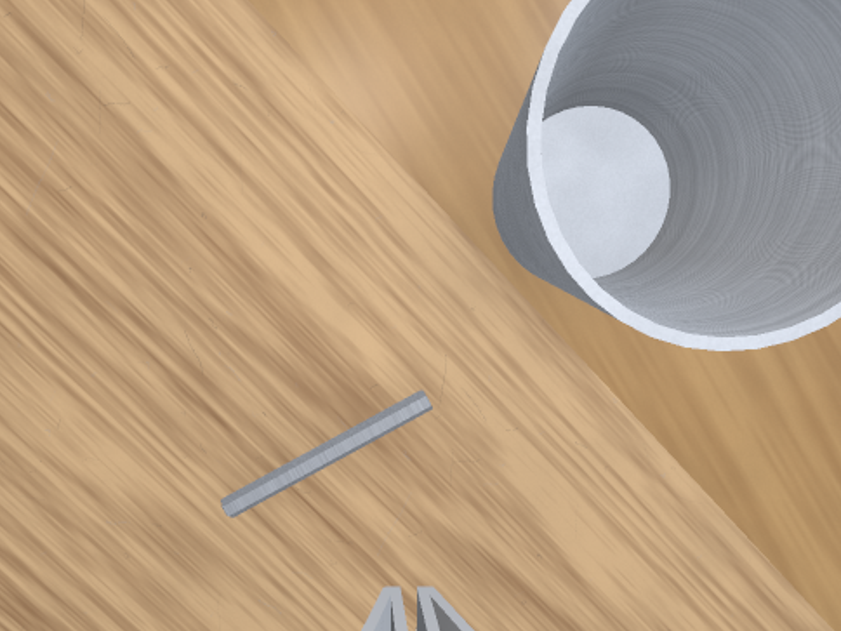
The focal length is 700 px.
[INFO] the cup left/right of gripper: right
[INFO] the driver bit lateral offset relative to the gripper (centimetres): 2.2 left
[INFO] finger alignment to the point at (562, 134) (centimetres): 5.8 right; 12.3 up
[INFO] the point at (44, 63) offset from gripper (L/R) (centimetres): 11.6 left
